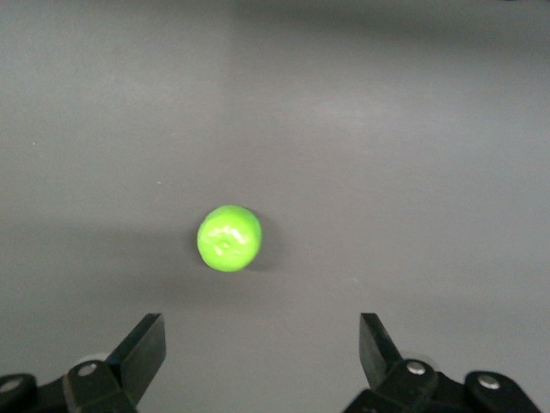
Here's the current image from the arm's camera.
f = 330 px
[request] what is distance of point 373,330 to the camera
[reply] about 13 centimetres
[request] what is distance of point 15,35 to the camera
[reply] about 40 centimetres
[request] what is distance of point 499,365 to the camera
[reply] about 48 centimetres
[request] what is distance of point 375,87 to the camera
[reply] about 41 centimetres
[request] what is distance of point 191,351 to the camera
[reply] about 47 centimetres
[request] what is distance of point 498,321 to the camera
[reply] about 47 centimetres
